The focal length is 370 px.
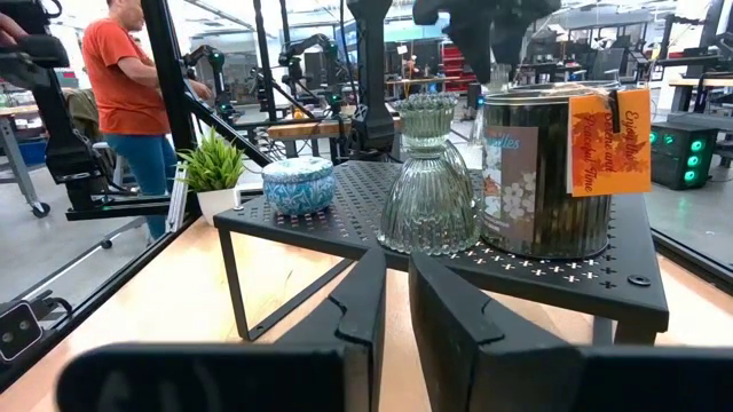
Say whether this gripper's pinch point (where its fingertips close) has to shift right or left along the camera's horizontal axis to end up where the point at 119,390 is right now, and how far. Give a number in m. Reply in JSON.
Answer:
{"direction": "left", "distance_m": 0.034}

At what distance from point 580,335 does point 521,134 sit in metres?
0.254

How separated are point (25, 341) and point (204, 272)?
0.192m

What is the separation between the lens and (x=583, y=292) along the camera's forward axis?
0.184 meters

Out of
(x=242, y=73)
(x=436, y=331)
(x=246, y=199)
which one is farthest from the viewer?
(x=242, y=73)

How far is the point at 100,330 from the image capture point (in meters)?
0.409

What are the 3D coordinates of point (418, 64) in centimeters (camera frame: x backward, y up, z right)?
(-340.5, 131.4, 48.1)

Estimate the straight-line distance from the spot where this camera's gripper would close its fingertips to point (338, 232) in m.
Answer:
0.164

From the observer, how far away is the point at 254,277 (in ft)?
1.612

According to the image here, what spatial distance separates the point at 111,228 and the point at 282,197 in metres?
3.278

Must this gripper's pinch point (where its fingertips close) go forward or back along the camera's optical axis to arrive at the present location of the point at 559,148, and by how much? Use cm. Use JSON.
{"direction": "forward", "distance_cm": 8.0}

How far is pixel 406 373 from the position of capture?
1.085ft

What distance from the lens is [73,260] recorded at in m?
2.359

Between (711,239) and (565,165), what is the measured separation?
3.043 meters

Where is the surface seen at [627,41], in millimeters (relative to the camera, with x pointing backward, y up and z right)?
(-3294, 1487, 2339)

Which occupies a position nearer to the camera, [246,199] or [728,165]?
[246,199]

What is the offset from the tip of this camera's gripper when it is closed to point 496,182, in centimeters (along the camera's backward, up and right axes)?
(-10.8, 3.3, 6.6)

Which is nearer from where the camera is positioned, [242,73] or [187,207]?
[187,207]

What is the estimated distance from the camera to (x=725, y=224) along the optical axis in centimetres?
253.7

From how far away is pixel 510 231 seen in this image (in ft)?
0.717

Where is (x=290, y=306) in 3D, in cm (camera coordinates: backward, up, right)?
(-42.4, -11.3, -8.7)

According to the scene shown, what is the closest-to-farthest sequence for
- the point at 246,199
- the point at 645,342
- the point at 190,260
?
the point at 645,342 → the point at 190,260 → the point at 246,199

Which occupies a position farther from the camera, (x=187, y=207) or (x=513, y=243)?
(x=187, y=207)

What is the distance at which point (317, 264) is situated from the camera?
513 millimetres

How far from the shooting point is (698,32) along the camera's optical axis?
313.4cm

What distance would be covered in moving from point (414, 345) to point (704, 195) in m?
3.894

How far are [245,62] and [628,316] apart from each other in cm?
338.8
